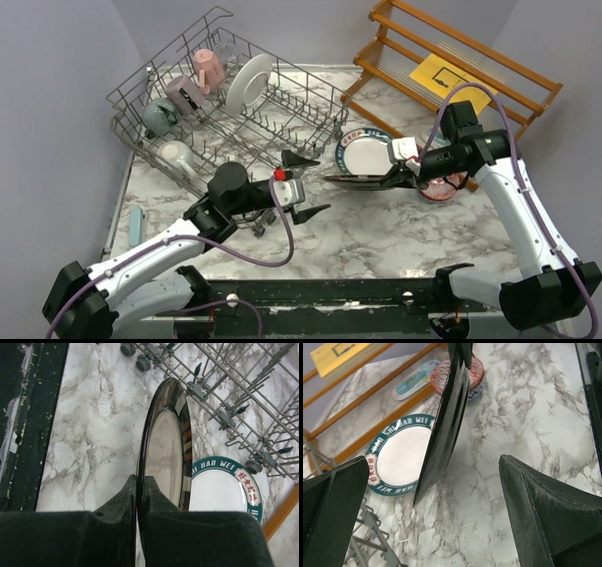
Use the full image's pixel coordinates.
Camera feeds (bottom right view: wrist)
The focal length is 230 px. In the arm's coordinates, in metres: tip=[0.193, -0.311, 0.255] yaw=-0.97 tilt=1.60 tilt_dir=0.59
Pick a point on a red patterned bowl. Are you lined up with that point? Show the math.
Red patterned bowl: pixel (475, 375)
Spot straight below the gripper: (501, 549)
Offset right in the image: about 0.012 m (measured in the arm's xy plane; from this camera angle, the point appears left of the landing spot)
Offset up in the image: about 0.345 m
Image right, in the arm's axes = (cos(yaw), sin(yaw)) = (cos(-0.97), sin(-0.97)) = (0.565, -0.825)
Image up, in the arm's axes = (-sin(yaw), cos(yaw)) = (0.825, 0.565)
Move = offset right * image right + offset up * image up = 0.012 * (0.565, -0.825) + 0.345 * (0.825, 0.565) = (0.291, 0.185) m
New position = tip + move = (0.193, -0.311) + (0.291, 0.185) = (0.484, -0.126) m
Length of the move = sqrt(0.291^2 + 0.185^2) = 0.345 m
Lined up (within 0.02 m)? 0.345 >= 0.02, so no
